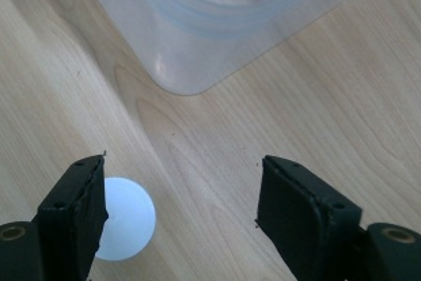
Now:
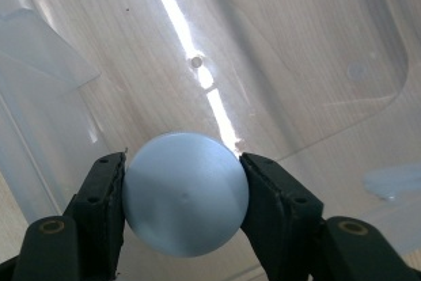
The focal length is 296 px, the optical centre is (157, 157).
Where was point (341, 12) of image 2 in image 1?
out of view
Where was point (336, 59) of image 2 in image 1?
out of view
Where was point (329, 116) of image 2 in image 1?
[302, 10]
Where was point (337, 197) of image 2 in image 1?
[324, 70]
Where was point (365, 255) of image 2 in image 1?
on the gripper
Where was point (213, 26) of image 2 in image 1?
out of view
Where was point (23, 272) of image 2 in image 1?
on the gripper
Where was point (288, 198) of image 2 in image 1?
on the gripper
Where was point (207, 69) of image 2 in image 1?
out of view
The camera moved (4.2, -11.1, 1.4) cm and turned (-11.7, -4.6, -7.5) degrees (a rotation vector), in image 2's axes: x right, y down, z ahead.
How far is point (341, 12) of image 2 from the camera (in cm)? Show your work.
In image 1: out of view, so can't triangulate
Depth: about 16.5 cm
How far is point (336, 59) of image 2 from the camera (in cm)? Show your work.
In image 1: out of view, so can't triangulate
Depth: about 16.8 cm
